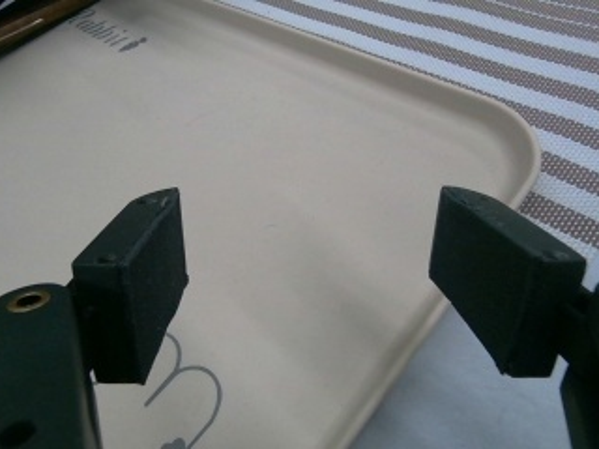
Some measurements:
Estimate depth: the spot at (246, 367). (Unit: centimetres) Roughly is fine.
14cm or so.

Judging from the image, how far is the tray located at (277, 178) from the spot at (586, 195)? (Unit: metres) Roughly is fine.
Somewhere around 0.12m.

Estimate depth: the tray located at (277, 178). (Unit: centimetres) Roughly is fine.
Somewhere near 19cm.

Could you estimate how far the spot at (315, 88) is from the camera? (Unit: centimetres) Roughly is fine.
Approximately 22cm.

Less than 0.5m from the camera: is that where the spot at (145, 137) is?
Yes.

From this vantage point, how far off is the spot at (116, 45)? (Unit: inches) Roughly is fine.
11in or so.

